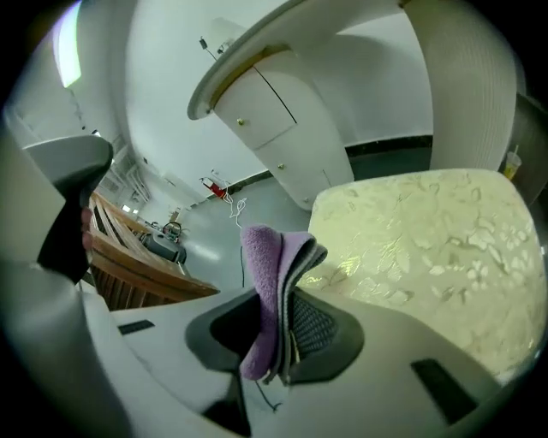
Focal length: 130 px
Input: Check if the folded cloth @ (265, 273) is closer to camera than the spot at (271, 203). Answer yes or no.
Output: Yes
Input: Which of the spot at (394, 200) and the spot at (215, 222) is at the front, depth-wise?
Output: The spot at (394, 200)
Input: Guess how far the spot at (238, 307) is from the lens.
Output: About 2.7 inches
